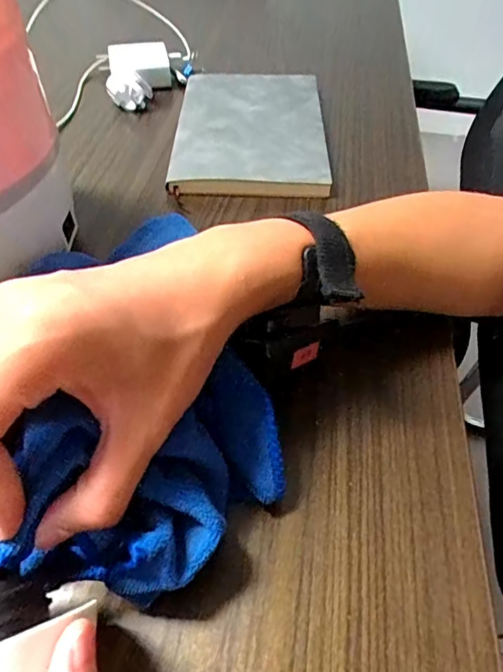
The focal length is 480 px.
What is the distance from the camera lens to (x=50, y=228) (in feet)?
1.13

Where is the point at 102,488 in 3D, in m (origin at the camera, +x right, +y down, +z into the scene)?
(-0.056, 0.057, 0.179)

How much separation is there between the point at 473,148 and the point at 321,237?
2.550 ft

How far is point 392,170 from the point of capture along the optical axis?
45.9cm

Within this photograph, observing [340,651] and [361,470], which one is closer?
[340,651]

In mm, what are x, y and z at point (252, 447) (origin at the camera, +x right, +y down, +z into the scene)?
(1, 56, 241)

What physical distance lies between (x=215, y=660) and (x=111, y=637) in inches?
1.92

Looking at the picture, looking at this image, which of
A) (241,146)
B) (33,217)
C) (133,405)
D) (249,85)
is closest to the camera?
(133,405)

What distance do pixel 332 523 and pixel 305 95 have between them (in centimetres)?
43.9

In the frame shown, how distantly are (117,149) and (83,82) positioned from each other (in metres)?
0.15

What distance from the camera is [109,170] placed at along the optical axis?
455 millimetres

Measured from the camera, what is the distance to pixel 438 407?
0.29 m

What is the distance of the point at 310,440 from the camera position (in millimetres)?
277

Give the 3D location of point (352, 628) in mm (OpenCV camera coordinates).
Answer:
(46, 134, 219)

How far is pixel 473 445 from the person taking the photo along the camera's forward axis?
1.14 m

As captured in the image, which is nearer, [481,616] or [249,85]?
[481,616]

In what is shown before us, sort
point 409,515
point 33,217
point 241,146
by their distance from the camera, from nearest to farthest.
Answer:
point 409,515 → point 33,217 → point 241,146

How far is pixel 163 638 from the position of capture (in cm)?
21.6

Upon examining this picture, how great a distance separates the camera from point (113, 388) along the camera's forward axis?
0.587 feet

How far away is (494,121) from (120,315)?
0.83 metres

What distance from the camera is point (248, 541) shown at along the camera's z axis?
243 mm

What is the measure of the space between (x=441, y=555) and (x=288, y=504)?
0.261 feet

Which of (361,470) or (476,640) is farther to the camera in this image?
(361,470)
